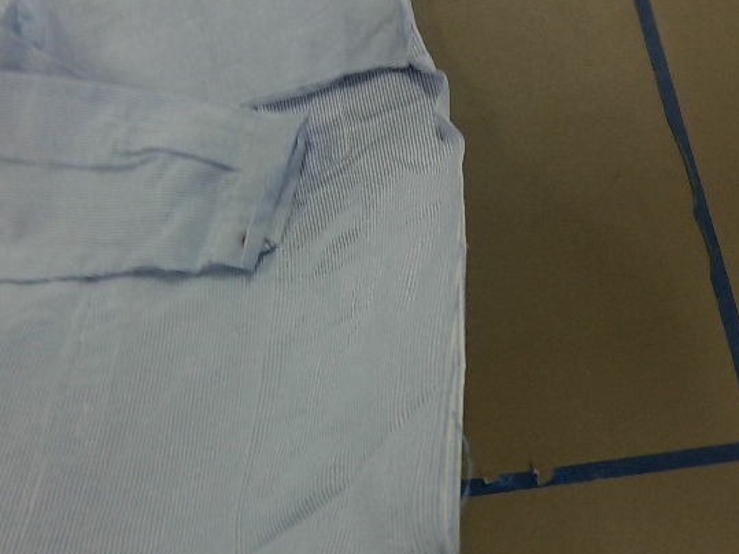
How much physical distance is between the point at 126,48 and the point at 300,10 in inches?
5.37

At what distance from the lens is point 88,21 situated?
49.9 cm

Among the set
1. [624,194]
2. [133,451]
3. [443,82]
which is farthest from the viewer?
[443,82]

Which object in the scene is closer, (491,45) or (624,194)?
(624,194)

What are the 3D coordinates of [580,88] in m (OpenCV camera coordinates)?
(0.143, -0.128, 0.419)

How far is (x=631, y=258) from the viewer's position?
1.281 feet

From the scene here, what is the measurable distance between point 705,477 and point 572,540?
84 millimetres

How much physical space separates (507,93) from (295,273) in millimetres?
194

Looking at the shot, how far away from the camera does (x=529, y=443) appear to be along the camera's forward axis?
38.3 centimetres

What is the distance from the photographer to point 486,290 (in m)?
0.407

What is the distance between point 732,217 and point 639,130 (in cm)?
7.9

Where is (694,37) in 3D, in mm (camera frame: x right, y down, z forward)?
(216, -159, 408)

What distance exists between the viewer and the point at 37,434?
36.0cm

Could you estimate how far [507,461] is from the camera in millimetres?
384

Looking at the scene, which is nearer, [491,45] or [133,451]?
[133,451]

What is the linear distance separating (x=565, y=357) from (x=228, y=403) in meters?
0.202

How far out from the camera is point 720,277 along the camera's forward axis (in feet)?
1.233

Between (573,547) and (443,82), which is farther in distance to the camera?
(443,82)

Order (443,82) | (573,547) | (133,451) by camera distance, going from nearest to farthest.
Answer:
(133,451)
(573,547)
(443,82)

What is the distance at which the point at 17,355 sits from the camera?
0.386 m

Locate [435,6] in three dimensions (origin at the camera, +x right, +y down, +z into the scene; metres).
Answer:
(0.048, -0.198, 0.455)

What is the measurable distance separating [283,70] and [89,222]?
168 mm

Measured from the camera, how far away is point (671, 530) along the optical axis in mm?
355
